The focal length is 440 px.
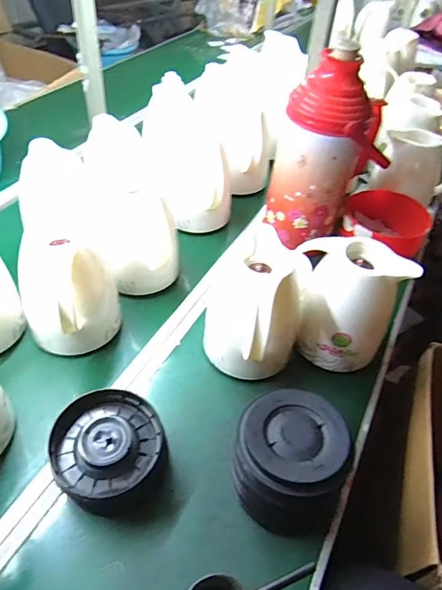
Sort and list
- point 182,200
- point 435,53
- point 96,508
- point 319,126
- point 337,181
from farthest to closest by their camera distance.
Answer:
point 435,53
point 182,200
point 337,181
point 319,126
point 96,508

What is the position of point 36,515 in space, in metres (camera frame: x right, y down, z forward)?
(-0.225, 0.269, 0.539)

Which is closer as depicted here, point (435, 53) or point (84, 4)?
point (84, 4)

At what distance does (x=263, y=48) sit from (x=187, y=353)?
118.7 centimetres

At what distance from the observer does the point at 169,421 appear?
2.129ft

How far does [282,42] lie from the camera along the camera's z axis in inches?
60.65

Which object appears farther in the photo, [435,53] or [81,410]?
[435,53]

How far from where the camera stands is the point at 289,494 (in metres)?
0.485

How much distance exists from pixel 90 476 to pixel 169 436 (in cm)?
13.1

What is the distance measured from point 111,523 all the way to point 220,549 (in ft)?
0.452

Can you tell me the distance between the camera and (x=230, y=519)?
557mm

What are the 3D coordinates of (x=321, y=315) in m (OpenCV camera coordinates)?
(0.153, 0.031, 0.669)

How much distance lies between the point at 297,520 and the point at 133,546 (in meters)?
0.204

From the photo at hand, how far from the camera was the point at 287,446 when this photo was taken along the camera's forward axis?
52.0 cm

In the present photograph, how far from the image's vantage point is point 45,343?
2.250 feet

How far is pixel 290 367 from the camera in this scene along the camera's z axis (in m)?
0.718

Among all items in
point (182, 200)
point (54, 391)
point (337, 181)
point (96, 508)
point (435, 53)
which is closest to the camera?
point (96, 508)

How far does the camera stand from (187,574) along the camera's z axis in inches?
20.27

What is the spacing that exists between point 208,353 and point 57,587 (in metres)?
0.359

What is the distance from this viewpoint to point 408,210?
3.129ft

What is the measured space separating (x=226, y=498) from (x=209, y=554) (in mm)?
66

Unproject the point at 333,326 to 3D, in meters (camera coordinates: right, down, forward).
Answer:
(0.168, 0.047, 0.661)
